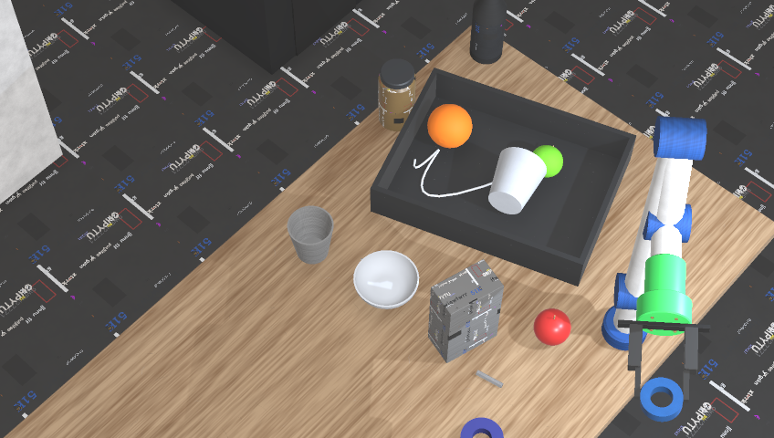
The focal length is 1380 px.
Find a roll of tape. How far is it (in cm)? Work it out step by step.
Location: (661, 411)
Edges: (661, 378), (661, 421)
Size in pixels = 421 − 378 = 43 px
Actual size ≈ 6.2 cm
Distance from the camera = focal length × actual size ÷ size in pixels = 1380 × 6.2 ÷ 43 = 199.0 cm
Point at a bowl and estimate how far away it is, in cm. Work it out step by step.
Location: (386, 279)
Edges: (353, 279), (418, 279)
Size in pixels = 418 − 353 = 65 px
Actual size ≈ 11.4 cm
Distance from the camera = focal length × actual size ÷ size in pixels = 1380 × 11.4 ÷ 65 = 242.0 cm
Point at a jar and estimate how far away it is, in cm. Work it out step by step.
Location: (396, 93)
Edges: (379, 94), (414, 94)
Size in pixels = 414 − 379 = 35 px
Actual size ≈ 6.5 cm
Distance from the camera = focal length × actual size ÷ size in pixels = 1380 × 6.5 ÷ 35 = 256.3 cm
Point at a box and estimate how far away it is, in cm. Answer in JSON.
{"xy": [465, 310], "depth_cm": 222.5}
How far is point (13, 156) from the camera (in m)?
3.537
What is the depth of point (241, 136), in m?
3.738
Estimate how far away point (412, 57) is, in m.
3.889
